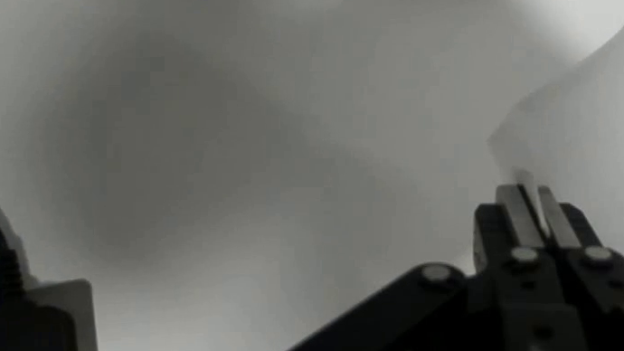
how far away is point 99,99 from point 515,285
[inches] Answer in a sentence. The straight-line distance between point 515,285 and point 99,99 is 11.2 inches.
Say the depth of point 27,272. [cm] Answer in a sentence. In camera coordinates, point 27,272 has a depth of 31.9 centimetres.
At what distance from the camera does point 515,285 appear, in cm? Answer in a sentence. Measured from the camera, point 515,285 is 11.2 centimetres away.
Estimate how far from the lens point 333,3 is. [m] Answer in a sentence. The depth of point 333,3 is 0.393 metres.
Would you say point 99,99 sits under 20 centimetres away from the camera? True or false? false
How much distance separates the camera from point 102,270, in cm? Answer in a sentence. The camera sees point 102,270 at a depth of 32.5 centimetres.
